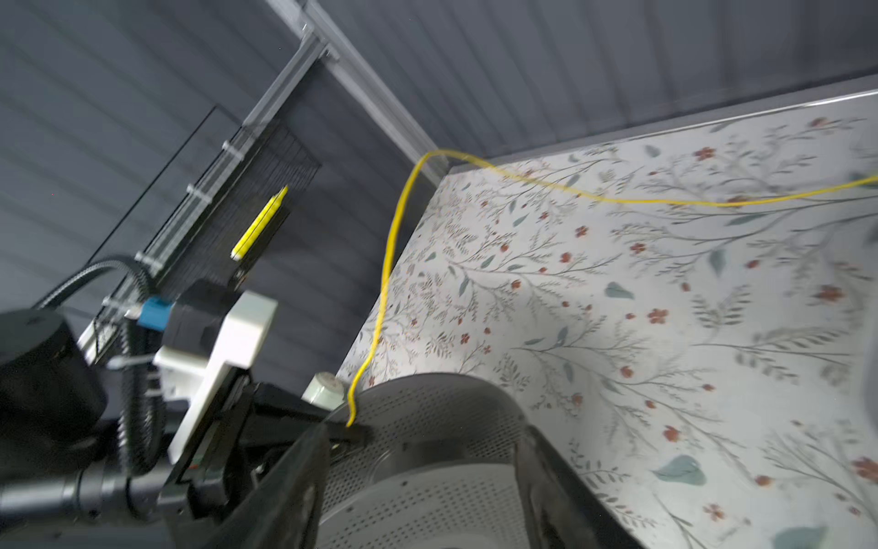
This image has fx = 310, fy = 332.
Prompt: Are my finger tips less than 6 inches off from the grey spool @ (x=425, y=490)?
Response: yes

